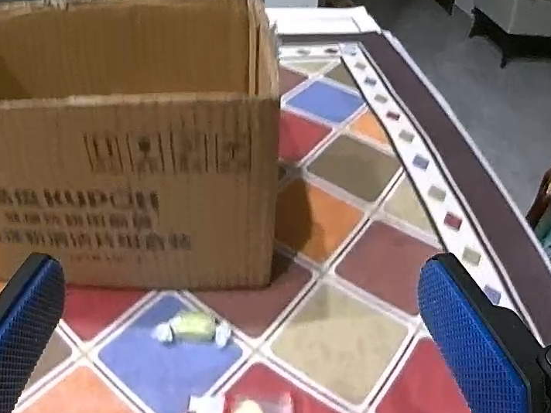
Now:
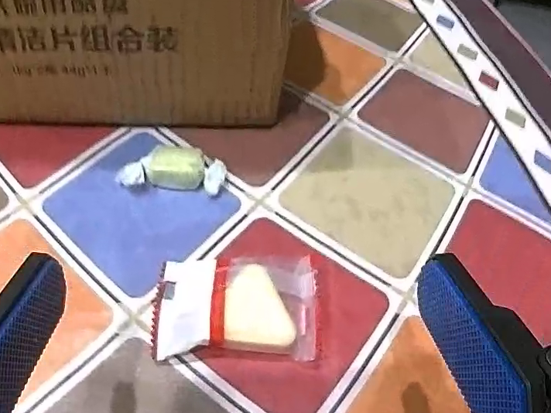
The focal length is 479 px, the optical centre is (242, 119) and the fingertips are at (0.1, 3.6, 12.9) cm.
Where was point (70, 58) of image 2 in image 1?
[110, 252]
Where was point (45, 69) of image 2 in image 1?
[91, 258]
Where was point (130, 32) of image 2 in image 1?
[155, 238]
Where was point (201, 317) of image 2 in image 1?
out of view
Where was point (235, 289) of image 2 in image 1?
out of view
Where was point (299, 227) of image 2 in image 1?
[284, 368]
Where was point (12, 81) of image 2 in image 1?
[66, 262]
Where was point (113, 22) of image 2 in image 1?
[141, 232]
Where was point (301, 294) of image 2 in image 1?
out of view
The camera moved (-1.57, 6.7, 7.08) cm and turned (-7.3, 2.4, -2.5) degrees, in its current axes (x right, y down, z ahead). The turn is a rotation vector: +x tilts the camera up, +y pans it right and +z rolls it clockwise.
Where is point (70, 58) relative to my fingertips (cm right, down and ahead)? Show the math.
In image 1: (110, 252)
Lens distortion: too large to triangulate
Depth by eye ≈ 20.1 cm
Right of the camera ≈ -7.6 cm
Down from the camera ≈ -2.7 cm
Offset = (right, down, depth) − fingertips = (-7.6, -2.7, 20.1) − (0.1, 3.6, 12.9) = (-7.7, -6.3, 7.2) cm
Between the fingers? no
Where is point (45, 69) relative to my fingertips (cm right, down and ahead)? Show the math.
In image 1: (91, 258)
Lens distortion: too large to triangulate
Depth by eye ≈ 20.4 cm
Right of the camera ≈ -9.0 cm
Down from the camera ≈ -2.3 cm
Offset = (right, down, depth) − fingertips = (-9.0, -2.3, 20.4) − (0.1, 3.6, 12.9) = (-9.1, -5.9, 7.5) cm
Between the fingers? no
